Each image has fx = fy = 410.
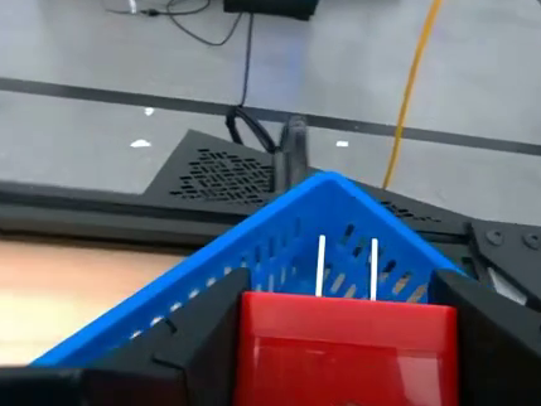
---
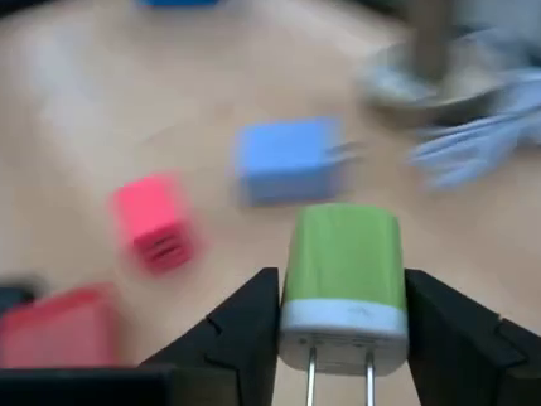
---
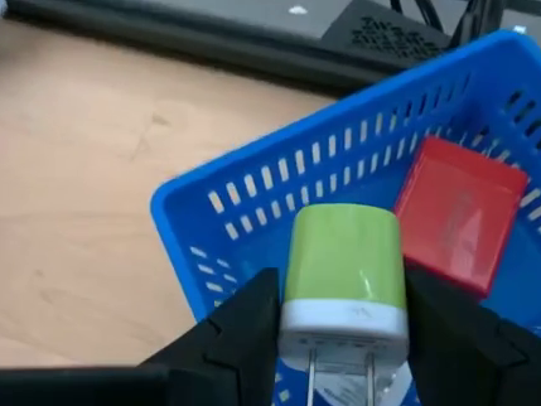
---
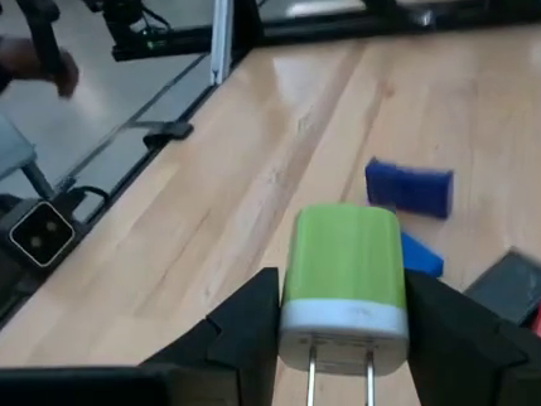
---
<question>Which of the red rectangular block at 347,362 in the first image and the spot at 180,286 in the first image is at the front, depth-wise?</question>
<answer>The red rectangular block at 347,362 in the first image</answer>
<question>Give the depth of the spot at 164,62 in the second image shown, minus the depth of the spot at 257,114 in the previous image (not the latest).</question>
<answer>15.5 centimeters</answer>
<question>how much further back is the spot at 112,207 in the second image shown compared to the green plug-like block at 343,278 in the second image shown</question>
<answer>17.4 centimeters</answer>
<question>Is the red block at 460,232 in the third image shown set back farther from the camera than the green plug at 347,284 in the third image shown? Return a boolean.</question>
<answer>True</answer>
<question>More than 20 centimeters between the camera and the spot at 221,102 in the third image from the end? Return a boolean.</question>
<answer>True</answer>
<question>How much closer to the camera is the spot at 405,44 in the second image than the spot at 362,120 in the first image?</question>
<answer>127.4 centimeters</answer>
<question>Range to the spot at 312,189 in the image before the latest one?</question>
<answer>17.7 centimeters</answer>
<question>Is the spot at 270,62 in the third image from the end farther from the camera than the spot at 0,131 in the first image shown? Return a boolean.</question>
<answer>False</answer>
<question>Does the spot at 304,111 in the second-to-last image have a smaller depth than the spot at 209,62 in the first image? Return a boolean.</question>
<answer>True</answer>
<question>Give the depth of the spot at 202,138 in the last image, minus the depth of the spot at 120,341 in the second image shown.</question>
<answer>28.1 centimeters</answer>
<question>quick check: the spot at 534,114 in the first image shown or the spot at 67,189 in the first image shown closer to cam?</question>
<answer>The spot at 67,189 in the first image shown</answer>
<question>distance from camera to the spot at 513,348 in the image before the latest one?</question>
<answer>5.9 centimeters</answer>
